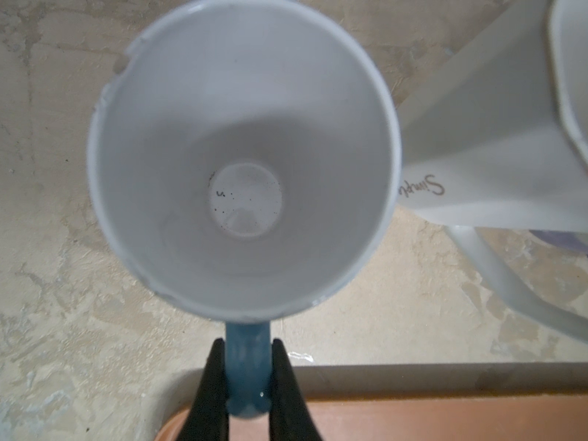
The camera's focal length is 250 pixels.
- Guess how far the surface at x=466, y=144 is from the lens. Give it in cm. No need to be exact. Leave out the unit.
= 10
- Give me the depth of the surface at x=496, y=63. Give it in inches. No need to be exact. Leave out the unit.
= 3
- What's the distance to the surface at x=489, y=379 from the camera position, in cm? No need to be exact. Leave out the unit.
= 19
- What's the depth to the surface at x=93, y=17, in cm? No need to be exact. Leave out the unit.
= 15
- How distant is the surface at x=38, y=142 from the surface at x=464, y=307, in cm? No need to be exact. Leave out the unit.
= 31
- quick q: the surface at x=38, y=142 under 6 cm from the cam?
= no
